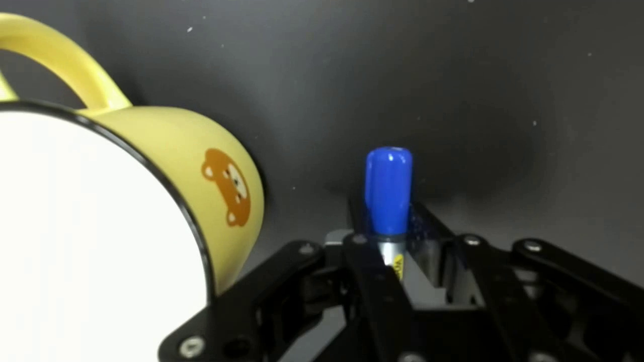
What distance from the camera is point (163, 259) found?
9.5cm

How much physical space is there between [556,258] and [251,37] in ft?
0.477

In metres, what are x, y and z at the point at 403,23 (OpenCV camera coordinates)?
(0.034, -0.068, 0.158)

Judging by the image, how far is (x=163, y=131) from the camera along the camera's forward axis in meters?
0.116

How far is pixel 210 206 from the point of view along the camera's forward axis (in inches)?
4.24

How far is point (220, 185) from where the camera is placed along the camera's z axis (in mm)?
121

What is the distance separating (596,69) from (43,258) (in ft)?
0.686

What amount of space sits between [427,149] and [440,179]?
0.016m

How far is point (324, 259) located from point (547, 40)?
0.430 feet

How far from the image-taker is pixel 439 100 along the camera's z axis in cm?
16.5

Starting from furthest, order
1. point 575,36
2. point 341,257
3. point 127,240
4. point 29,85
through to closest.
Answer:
1. point 29,85
2. point 575,36
3. point 341,257
4. point 127,240

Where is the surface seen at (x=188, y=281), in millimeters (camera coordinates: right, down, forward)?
(-36, 26, 97)

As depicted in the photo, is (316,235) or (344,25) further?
(316,235)

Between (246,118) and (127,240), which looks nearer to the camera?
(127,240)

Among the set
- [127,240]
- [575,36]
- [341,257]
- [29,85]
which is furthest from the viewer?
[29,85]

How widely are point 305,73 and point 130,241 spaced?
0.346 feet

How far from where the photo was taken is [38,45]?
121 millimetres

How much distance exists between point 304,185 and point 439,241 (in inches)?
2.86

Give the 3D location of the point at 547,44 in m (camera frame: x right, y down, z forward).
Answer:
(0.094, -0.058, 0.156)

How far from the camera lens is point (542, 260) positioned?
0.114 meters

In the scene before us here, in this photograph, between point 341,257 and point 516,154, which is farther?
point 516,154

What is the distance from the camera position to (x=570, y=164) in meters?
0.168

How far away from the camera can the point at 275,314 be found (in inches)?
3.96
